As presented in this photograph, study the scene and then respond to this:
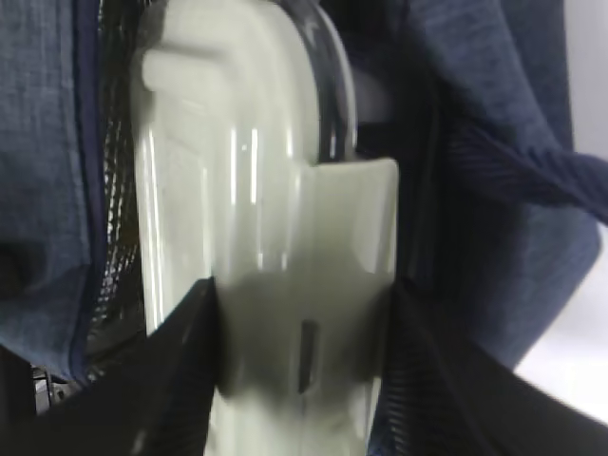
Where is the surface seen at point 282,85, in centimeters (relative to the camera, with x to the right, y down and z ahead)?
(-0.4, -2.3, 8.6)

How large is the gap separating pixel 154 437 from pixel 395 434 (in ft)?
0.19

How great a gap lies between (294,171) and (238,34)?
0.03 meters

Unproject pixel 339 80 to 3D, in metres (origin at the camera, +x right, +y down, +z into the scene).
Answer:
(0.007, -0.026, 0.092)

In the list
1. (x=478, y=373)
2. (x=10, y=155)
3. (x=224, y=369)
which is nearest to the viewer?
(x=478, y=373)

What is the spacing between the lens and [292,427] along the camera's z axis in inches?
3.90

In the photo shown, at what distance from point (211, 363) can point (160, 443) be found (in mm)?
35

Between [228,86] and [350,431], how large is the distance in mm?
79

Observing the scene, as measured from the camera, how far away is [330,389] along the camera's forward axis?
9.9 cm

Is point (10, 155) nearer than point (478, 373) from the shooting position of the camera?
No

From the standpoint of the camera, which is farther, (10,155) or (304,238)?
(10,155)

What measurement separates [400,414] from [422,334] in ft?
0.07

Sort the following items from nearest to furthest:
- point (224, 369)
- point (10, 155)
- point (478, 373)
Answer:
point (478, 373), point (224, 369), point (10, 155)

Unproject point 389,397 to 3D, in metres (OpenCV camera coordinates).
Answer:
(0.018, 0.041, 0.104)

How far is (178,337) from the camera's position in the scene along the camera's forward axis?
8.7 centimetres

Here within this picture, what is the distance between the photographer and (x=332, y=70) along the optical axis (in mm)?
91

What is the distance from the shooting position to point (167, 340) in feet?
0.28

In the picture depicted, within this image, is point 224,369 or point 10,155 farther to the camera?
point 10,155

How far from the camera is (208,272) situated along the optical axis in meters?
0.12

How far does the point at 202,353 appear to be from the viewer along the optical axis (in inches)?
3.56

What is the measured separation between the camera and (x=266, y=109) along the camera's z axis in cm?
8.8

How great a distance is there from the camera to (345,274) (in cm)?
9.4

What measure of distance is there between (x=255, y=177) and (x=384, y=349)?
0.05 metres
